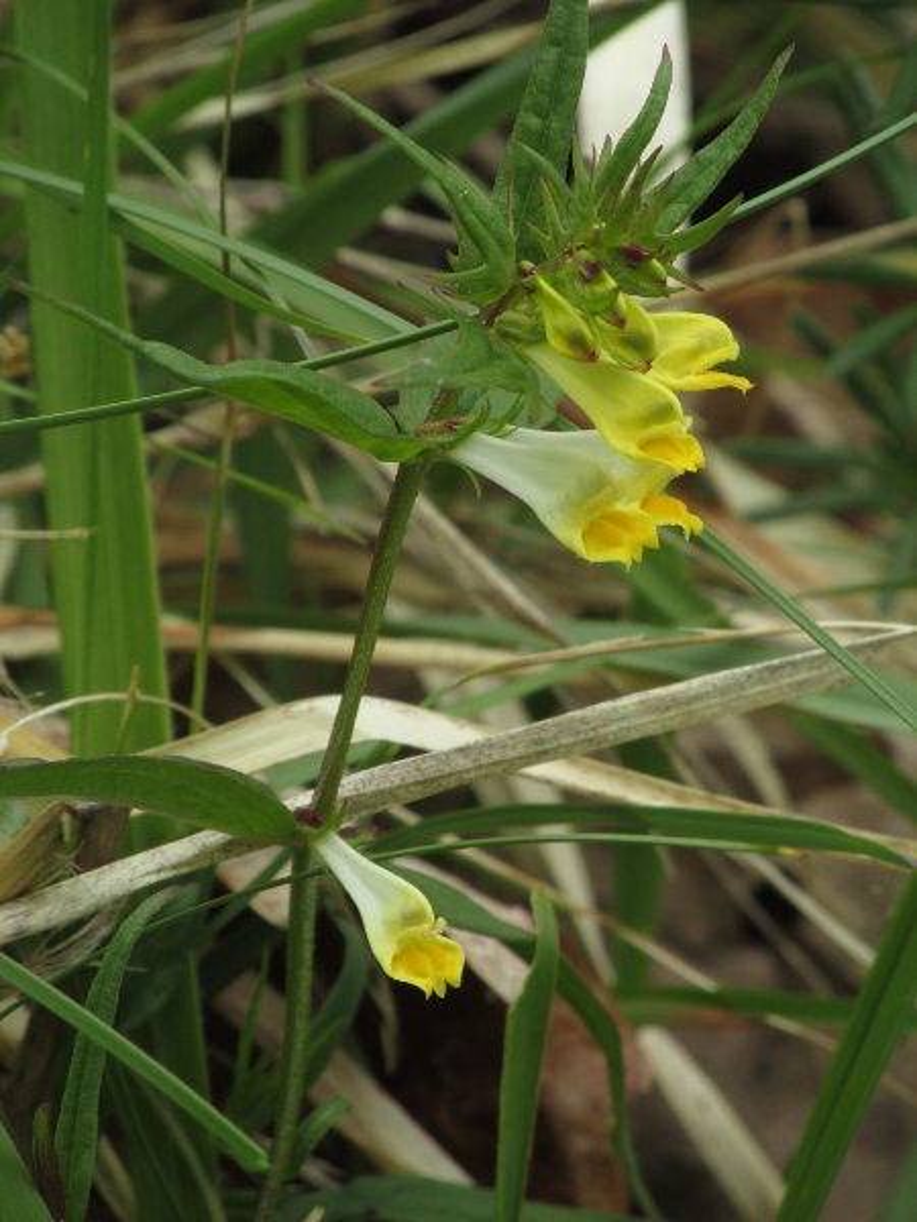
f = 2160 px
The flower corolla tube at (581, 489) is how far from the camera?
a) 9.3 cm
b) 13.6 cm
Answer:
b
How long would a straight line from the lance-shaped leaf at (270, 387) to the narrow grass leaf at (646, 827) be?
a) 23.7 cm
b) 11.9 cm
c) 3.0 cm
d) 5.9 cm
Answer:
d
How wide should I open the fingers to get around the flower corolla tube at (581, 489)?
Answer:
0.7 cm
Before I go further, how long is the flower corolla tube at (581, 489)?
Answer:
1.6 cm
